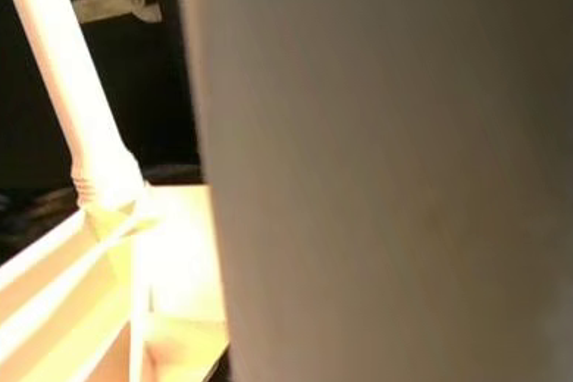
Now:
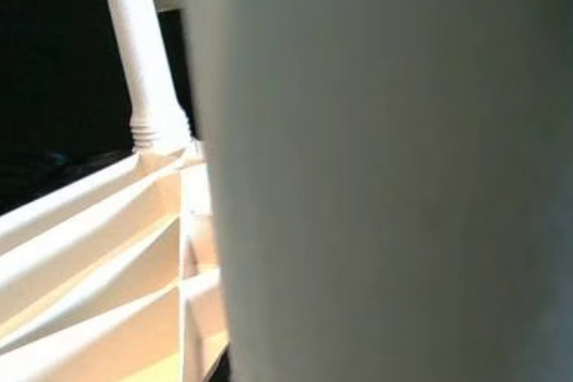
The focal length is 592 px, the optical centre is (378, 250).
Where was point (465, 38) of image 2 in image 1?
out of view
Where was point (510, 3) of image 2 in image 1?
out of view
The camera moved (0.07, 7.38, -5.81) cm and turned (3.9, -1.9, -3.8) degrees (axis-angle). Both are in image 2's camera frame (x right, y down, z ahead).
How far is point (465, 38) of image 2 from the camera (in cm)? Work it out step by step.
Match in image 1: out of view, so can't triangulate
Depth ≈ 4.5 cm
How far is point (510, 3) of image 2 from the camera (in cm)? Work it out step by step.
Match in image 1: out of view, so can't triangulate
Depth ≈ 4.4 cm
